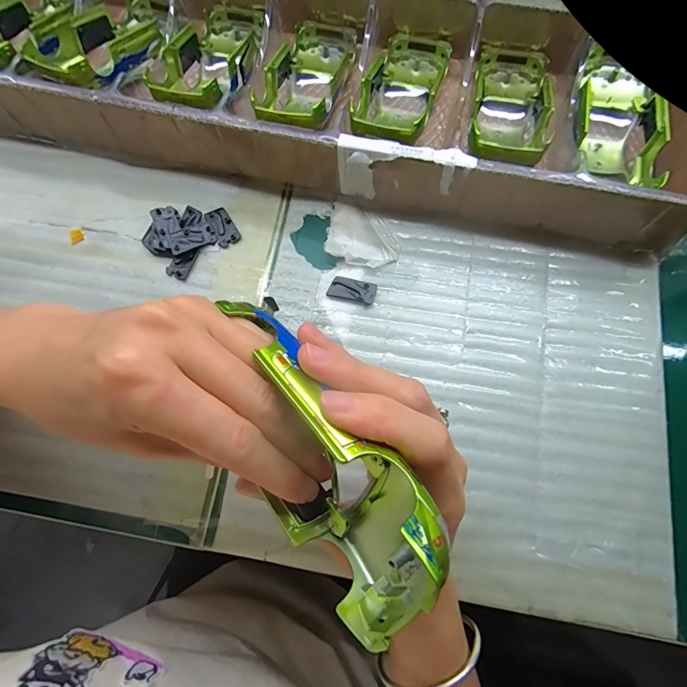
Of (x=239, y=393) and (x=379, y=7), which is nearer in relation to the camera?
(x=239, y=393)

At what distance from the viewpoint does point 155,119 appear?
261mm

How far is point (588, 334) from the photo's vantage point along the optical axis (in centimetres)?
25.4

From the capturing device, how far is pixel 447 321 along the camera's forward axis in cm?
26.1

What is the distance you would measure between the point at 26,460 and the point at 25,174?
234 millimetres

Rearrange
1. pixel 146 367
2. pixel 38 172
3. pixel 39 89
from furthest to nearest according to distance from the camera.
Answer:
pixel 38 172, pixel 39 89, pixel 146 367

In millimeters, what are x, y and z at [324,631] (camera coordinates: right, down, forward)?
(-16, 243, 310)

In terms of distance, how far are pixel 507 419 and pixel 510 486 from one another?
41 millimetres

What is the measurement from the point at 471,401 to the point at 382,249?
12.6 centimetres

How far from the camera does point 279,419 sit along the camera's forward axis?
0.130 meters

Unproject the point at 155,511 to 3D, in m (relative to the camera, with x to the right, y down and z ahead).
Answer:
(-0.122, 0.109, 0.238)

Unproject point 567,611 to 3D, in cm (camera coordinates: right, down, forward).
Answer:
(13.0, 15.6, 21.4)

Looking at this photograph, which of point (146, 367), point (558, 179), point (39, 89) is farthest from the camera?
point (39, 89)

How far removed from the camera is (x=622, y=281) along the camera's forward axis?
264 millimetres

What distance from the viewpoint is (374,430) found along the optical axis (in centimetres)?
11.3

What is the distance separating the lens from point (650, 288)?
26.4cm

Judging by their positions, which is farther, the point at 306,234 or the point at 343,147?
the point at 306,234

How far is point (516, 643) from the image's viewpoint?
80.4 cm

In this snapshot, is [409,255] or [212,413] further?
[409,255]

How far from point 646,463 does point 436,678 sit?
0.178 m

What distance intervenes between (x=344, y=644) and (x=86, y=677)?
0.653ft

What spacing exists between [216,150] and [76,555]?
111.4 centimetres

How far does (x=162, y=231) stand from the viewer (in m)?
0.275
